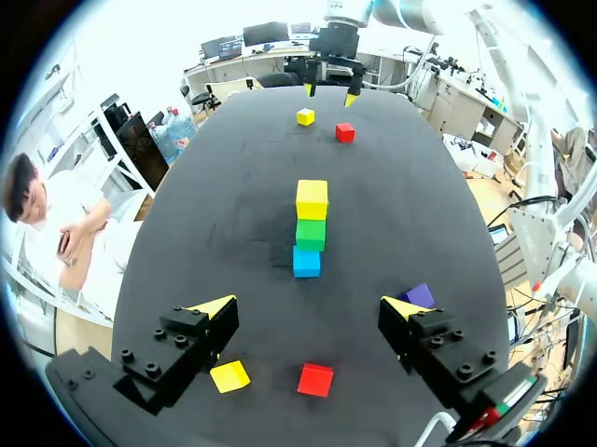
> Which one is closer to the lens, the spot at pixel (x=261, y=385) or the spot at pixel (x=315, y=115), in this image?
the spot at pixel (x=261, y=385)
> Does the spot at pixel (x=205, y=73) or the spot at pixel (x=396, y=226) sit farther from the camera?
the spot at pixel (x=205, y=73)
> Pick the nearer of the spot at pixel (x=430, y=117) and the spot at pixel (x=155, y=250).
the spot at pixel (x=155, y=250)
> What distance separates the spot at pixel (x=261, y=385) from the spot at pixel (x=205, y=73) in centimetres?
340.2cm
> Please tell me the depth of the spot at pixel (x=330, y=97) as seen from the camera. In centimetres, please.
52.5cm
> How far is the spot at pixel (x=155, y=250) from the spot at pixel (x=315, y=115) in centimetres?
47.7cm
> Measure the spot at pixel (x=396, y=226) to the spot at pixel (x=330, y=97), straight line. In centimetres, please.
49.0cm
